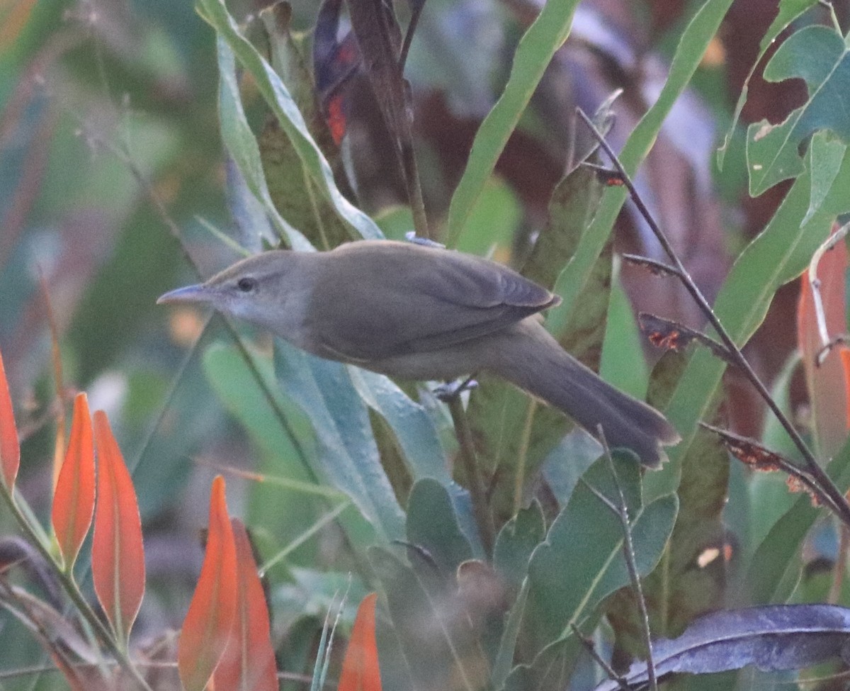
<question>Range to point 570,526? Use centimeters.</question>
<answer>60.9 cm</answer>
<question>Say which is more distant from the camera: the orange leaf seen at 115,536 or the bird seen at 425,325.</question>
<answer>the bird</answer>
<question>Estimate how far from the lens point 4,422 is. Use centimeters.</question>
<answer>57.2 cm</answer>
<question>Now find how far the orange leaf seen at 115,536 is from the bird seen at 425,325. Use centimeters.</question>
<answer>18.1 cm</answer>
